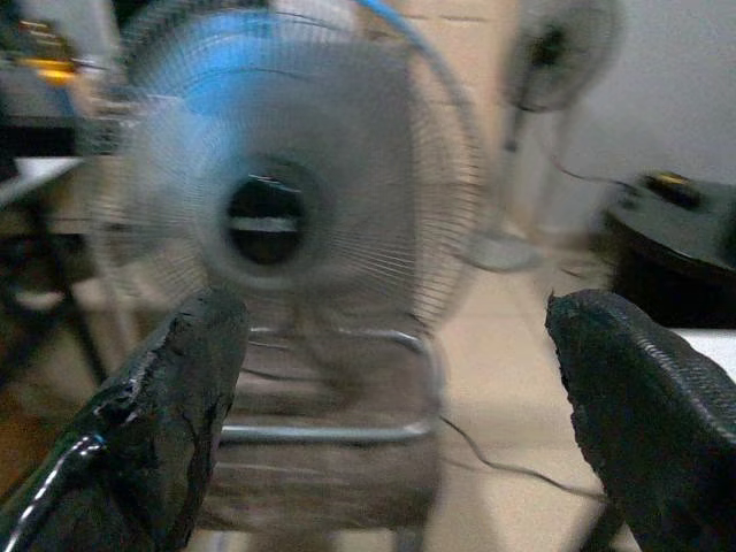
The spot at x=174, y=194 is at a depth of 49.5 centimetres.
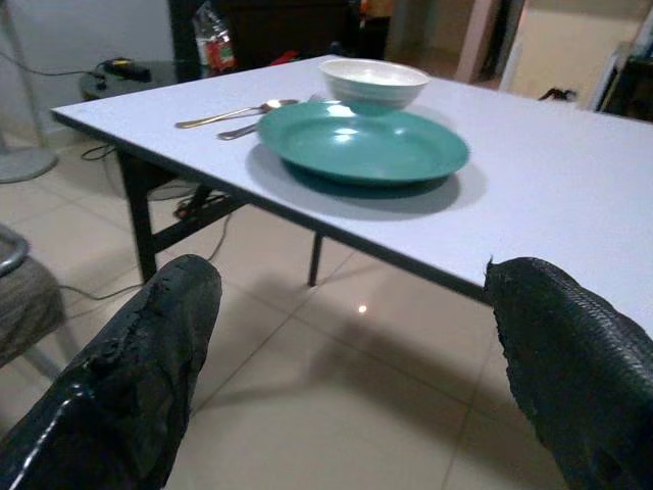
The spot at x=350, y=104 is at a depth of 50.9 centimetres.
